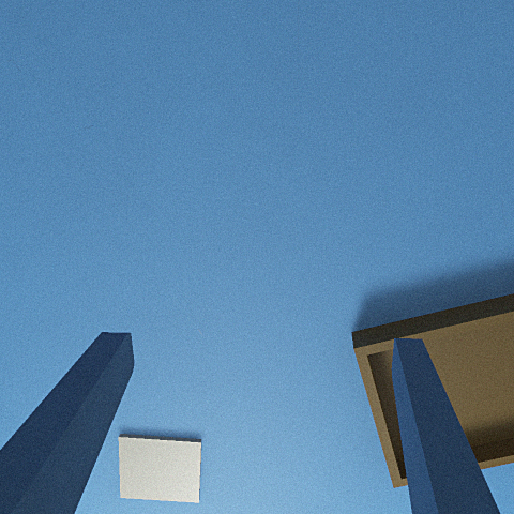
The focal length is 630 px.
| forward reach from the gripper tips to point <241, 435> | 16.1 centimetres |
| forward reach from the gripper tips to the tray at <485, 376> | 16.1 centimetres |
| forward reach from the gripper tips to the tile at <160, 468> | 15.7 centimetres |
| forward reach from the gripper tips to point <247, 428> | 16.1 centimetres |
| forward reach from the gripper tips to point <342, 313> | 16.1 centimetres |
| end effector aim correction toward the tile at <160, 468> | left: 8.2 centimetres, then down: 18.3 centimetres |
| claw alignment to point <241, 435> | left: 3.3 centimetres, then down: 16.1 centimetres |
